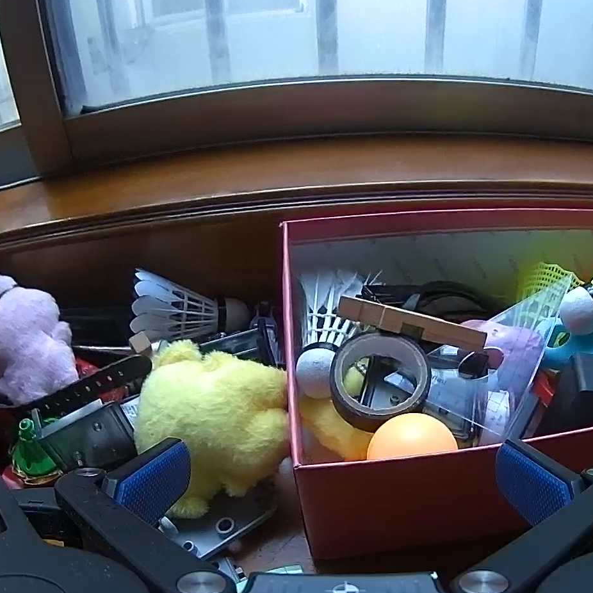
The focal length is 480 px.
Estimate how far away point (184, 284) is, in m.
0.327
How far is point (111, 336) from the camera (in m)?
0.295
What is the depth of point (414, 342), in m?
0.237
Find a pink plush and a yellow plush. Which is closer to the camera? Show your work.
Pink plush: at (18, 339), depth ~ 25.6 cm
Yellow plush: at (213, 409), depth ~ 21.7 cm
Compare the depths: 21.7 < 25.6
Closer to the camera: yellow plush
